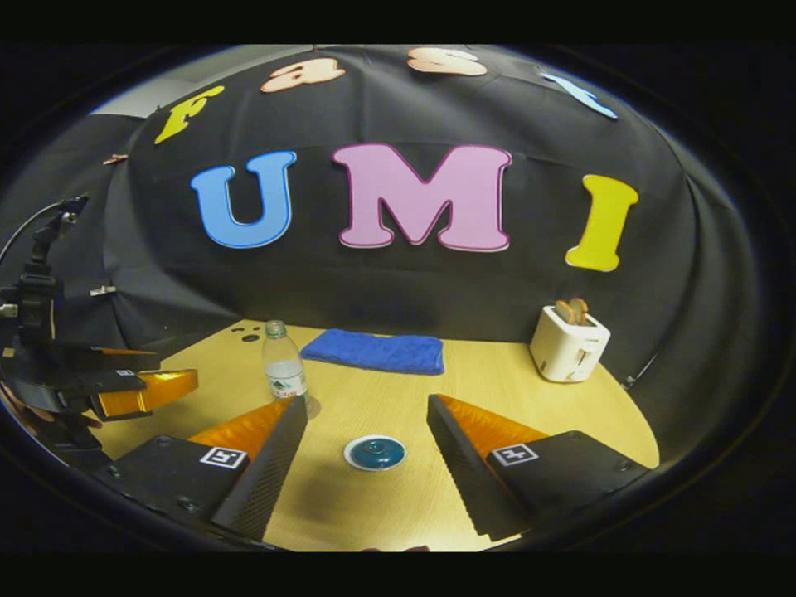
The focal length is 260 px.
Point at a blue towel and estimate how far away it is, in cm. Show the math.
Pixel: (401, 353)
Endpoints: (307, 345), (442, 357)
Size in pixels = √((442 - 307)² + (357 - 345)²) = 136 px
True size ≈ 35.4 cm
Depth = focal length × true size / size in pixels = 260 × 35.4 / 136 = 67.7 cm
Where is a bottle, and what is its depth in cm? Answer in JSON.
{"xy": [283, 366], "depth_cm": 37.1}
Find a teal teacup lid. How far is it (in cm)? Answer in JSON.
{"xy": [376, 453], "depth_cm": 33.6}
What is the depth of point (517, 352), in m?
0.639
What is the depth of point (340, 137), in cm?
49.8
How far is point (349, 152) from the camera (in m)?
0.510
